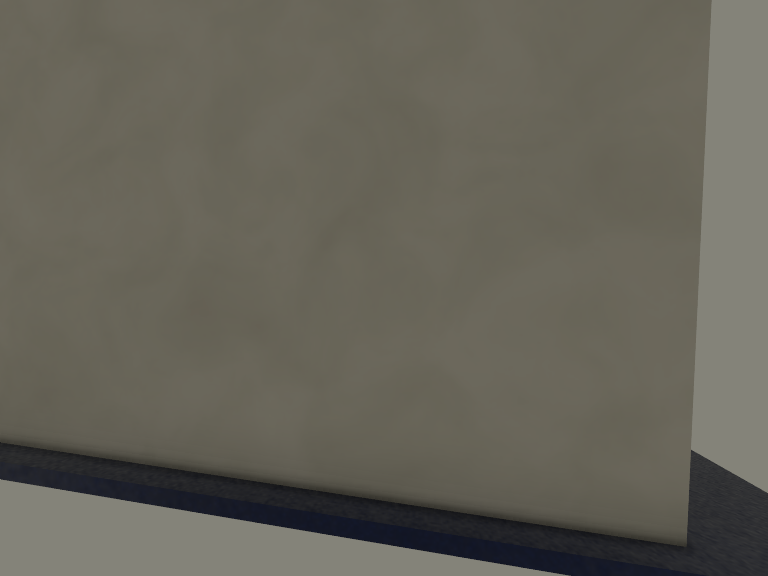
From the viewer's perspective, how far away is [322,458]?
102.3 cm

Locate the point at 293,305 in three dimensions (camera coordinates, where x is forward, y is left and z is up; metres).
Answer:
(1.054, 0.266, -0.051)

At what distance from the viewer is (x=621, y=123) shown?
95.3 cm

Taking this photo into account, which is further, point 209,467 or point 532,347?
point 209,467

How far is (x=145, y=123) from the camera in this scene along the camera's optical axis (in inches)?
45.10

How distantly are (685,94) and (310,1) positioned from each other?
1.082m

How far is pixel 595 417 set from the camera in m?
0.931

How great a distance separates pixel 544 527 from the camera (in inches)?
36.50

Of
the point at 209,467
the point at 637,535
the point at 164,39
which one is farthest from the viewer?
the point at 164,39

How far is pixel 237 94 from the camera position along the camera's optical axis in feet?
3.630

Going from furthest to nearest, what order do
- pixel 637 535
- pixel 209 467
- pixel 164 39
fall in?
pixel 164 39
pixel 209 467
pixel 637 535

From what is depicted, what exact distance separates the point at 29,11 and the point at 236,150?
0.928 meters

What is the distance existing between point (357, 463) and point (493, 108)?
1063 mm

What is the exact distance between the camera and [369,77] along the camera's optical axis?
1052 mm

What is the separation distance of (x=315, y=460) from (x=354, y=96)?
1.062m

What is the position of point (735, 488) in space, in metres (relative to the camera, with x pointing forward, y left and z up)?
(1.230, -1.204, -0.687)

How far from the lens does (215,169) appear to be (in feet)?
3.628

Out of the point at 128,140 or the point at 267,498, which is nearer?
the point at 267,498

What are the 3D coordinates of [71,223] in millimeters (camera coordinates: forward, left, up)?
(1167, 1016, 210)

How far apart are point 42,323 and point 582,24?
6.091 feet

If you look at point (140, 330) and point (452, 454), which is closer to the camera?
point (452, 454)

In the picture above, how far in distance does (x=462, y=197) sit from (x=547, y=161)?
244mm

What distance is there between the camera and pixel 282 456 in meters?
1.039
